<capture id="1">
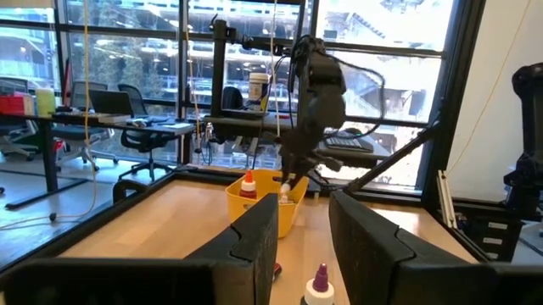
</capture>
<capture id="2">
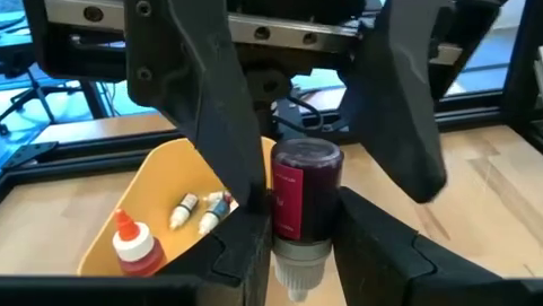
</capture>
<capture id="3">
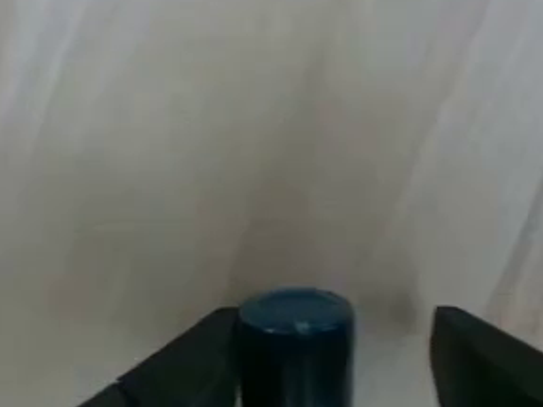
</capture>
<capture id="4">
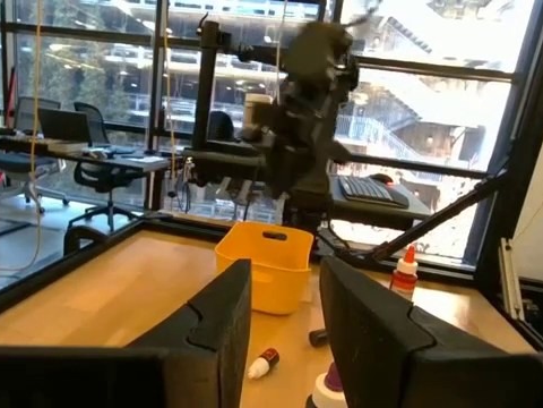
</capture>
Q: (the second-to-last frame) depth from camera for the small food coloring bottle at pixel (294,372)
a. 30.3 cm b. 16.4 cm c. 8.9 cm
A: c.
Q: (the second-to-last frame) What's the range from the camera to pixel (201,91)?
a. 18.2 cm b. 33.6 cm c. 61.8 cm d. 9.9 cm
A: d.
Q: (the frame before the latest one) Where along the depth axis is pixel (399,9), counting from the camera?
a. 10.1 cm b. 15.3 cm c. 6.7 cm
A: a.
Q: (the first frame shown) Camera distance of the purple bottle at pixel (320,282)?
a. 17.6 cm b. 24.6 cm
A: b.
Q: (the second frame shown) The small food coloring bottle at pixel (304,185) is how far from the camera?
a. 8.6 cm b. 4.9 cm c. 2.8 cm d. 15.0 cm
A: a.
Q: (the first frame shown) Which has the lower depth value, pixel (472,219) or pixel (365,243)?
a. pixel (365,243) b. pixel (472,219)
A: a.
